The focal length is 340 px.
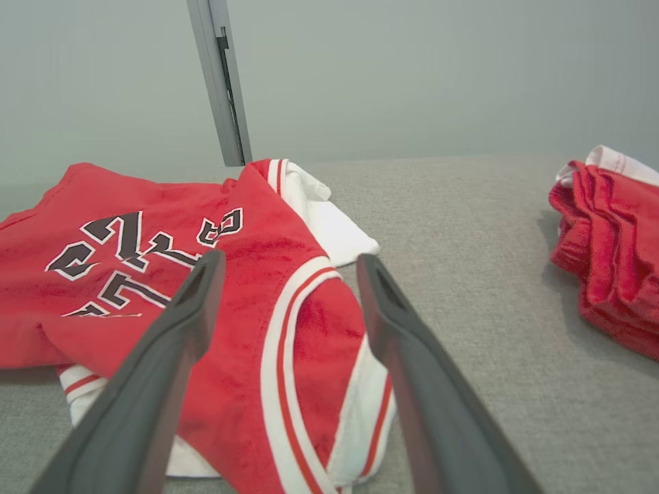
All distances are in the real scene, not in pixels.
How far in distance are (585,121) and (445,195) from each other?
0.52 metres

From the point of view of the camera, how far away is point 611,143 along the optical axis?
675 millimetres

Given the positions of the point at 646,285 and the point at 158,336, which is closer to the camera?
the point at 158,336

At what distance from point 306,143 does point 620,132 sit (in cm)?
59.3

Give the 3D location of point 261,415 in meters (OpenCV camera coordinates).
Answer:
(-0.028, 0.069, 0.136)

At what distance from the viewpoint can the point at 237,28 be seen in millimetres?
566

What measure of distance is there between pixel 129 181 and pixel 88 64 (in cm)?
43.7

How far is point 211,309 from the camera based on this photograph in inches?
3.44

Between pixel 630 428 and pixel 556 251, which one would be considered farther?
pixel 556 251

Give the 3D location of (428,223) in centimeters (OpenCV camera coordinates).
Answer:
(7.9, -2.0, 28.2)

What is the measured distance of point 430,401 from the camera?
66 mm

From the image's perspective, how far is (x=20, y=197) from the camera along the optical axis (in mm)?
385

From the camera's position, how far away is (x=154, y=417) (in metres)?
0.06

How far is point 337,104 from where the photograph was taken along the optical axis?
2.110 ft

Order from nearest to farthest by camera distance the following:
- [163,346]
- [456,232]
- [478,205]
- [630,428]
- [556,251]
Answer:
[163,346] < [630,428] < [556,251] < [456,232] < [478,205]

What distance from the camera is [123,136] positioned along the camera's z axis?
661mm

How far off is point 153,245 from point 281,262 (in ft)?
0.44

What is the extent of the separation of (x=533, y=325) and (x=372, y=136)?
21.50 inches

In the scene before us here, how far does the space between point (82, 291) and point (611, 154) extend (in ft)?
1.23

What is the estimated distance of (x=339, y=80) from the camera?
618mm

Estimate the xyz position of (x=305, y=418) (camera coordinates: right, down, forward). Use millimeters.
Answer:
(-10, 70, 136)

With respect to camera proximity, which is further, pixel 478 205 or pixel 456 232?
pixel 478 205

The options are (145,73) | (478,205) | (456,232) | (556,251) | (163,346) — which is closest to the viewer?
(163,346)
